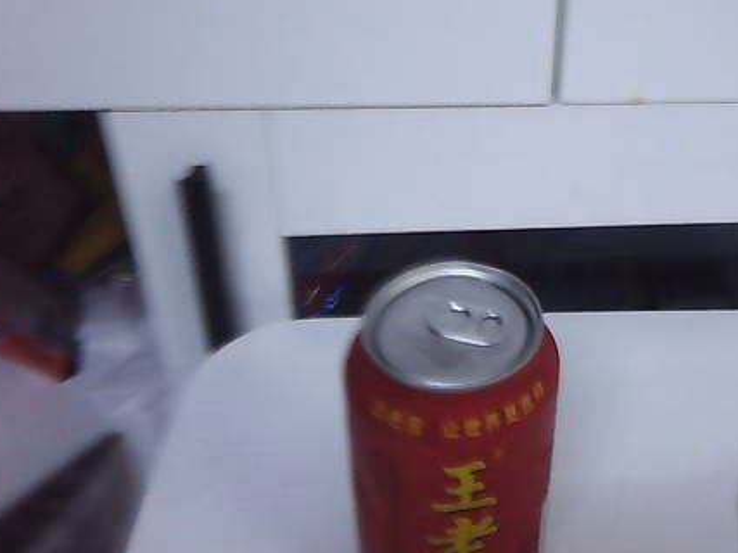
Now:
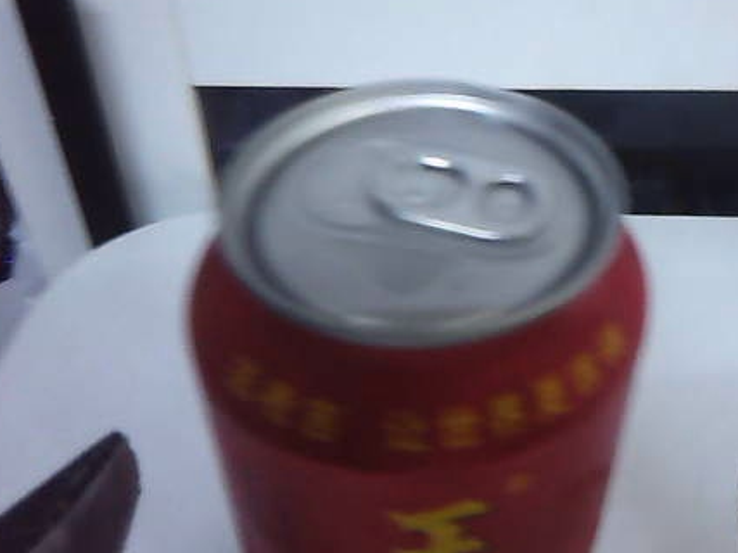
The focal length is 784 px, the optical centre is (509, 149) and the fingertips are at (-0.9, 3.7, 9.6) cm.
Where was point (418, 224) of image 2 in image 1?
[450, 339]
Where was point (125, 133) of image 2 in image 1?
[235, 267]
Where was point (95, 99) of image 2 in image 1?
[221, 248]
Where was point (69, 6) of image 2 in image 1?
[208, 190]
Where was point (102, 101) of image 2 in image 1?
[222, 248]
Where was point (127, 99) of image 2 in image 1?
[238, 246]
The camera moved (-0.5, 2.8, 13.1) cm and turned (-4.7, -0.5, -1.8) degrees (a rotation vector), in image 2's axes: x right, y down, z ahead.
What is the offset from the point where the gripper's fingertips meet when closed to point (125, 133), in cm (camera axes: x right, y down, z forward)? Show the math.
Match in image 1: (235, 267)
Lens distortion: small
With the camera's turn undone = (235, 267) rotated by (4.7, 0.5, 1.8) degrees = (242, 193)
Disparity in x = 242 - 125 = 117 px
Pixels from centre = 242 - 509 = -267 px
Depth = (focal length · move right - pixels from centre · move ahead) / disparity = (784 · (-0.5) - (-267) · 13.1) / 117 = (-392 - (-3497.7)) / 117 = 3105.7 / 117 = 26.5 cm
Right of the camera = (x - centre x) · depth / focal length = (125 - 509) · 26.5 / 784 = -13.0 cm
Down from the camera = (y - centre y) · depth / focal length = (133 - 149) · 26.5 / 784 = -0.5 cm
From the fingertips = (right, down, depth) - fingertips = (-13.0, -0.5, 26.5) - (-0.9, 3.7, 9.6) = (-12.1, -4.2, 16.9) cm
Would closing now pinch that exact spot? no
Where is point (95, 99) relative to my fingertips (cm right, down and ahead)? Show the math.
Match in image 1: (221, 248)
Lens distortion: small
With the camera's turn undone = (221, 248) rotated by (4.7, 0.5, 1.8) degrees = (229, 174)
Disparity in x = 229 - 95 = 134 px
Pixels from centre = 229 - 509 = -280 px
Depth = (focal length · move right - pixels from centre · move ahead) / disparity = (784 · (-0.5) - (-280) · 13.1) / 134 = (-392 - (-3668)) / 134 = 3276 / 134 = 24.4 cm
Right of the camera = (x - centre x) · depth / focal length = (95 - 509) · 24.4 / 784 = -12.9 cm
Down from the camera = (y - centre y) · depth / focal length = (99 - 149) · 24.4 / 784 = -1.6 cm
From the fingertips = (right, down, depth) - fingertips = (-12.9, -1.6, 24.4) - (-0.9, 3.7, 9.6) = (-12.0, -5.3, 14.8) cm
Would closing now pinch that exact spot? no
